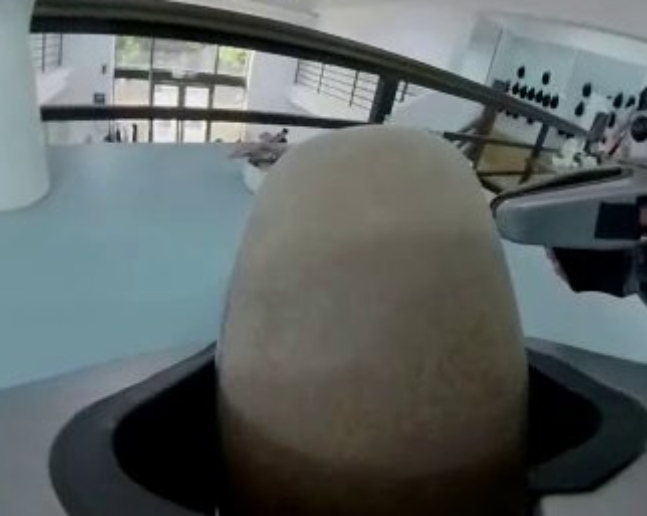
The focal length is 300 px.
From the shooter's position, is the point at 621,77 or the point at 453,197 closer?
the point at 453,197

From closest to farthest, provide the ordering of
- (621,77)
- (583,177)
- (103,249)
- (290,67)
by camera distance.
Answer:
(583,177), (103,249), (621,77), (290,67)

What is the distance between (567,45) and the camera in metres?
3.15

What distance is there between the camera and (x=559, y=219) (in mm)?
127

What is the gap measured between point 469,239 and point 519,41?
6.24 m

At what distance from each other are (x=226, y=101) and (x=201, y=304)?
21.930ft

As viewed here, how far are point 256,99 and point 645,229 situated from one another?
668.2cm

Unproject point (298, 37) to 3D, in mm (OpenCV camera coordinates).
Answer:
(-72, -501, 581)

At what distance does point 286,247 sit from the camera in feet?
0.24

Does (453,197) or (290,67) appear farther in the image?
(290,67)

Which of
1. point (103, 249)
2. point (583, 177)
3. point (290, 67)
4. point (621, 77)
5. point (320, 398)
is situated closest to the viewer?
point (320, 398)

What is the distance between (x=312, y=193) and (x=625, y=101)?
571.1 centimetres

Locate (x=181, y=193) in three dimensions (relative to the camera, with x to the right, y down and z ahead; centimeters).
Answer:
(-18.8, -7.9, 38.2)

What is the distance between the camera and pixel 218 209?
0.37 metres

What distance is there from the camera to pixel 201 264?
0.948 ft

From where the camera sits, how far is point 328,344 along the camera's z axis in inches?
2.62

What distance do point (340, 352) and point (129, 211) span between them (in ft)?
1.17

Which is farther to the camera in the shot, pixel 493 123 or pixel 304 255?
pixel 493 123

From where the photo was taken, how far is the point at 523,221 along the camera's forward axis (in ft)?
0.46

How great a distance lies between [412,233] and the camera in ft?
0.22

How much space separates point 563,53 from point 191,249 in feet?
19.60

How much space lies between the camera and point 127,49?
4641 millimetres

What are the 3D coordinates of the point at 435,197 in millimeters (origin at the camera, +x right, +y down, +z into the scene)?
(28, -15, 71)
